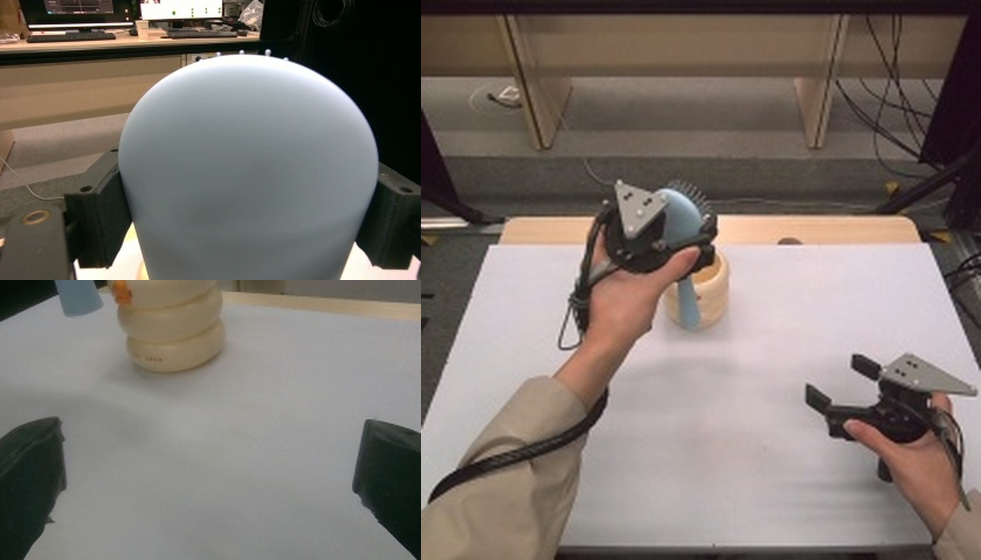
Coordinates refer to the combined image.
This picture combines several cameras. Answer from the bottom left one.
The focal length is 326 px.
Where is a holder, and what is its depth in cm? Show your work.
Position in the image: (173, 309)
Edge pixels: (117, 315), (222, 302)
Size in the image = √((222 - 117)² + (315 - 302)²) = 106 px
Real size ≈ 9.9 cm
Distance from the camera = focal length · real size / size in the image = 326 · 9.9 / 106 = 30.4 cm
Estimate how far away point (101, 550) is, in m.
0.18
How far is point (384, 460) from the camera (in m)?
0.08
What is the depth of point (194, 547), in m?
0.18
